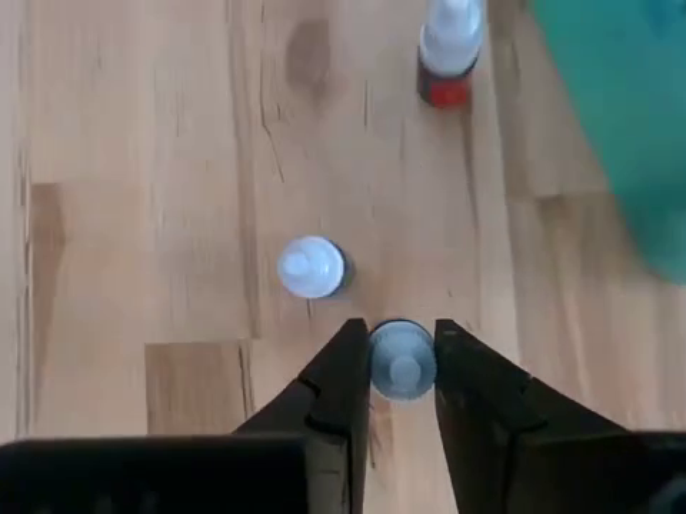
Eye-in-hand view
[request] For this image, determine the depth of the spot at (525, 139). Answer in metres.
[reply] That's 0.159 metres.
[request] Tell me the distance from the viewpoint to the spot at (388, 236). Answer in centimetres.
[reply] It's roughly 16.3 centimetres from the lens.
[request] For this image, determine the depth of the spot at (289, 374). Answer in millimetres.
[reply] Depth: 164 millimetres.
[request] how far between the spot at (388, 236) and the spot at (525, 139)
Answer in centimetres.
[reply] Approximately 5.8 centimetres.
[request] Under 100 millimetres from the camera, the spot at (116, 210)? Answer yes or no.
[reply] No.
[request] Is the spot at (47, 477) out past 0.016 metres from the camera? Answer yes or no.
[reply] Yes.
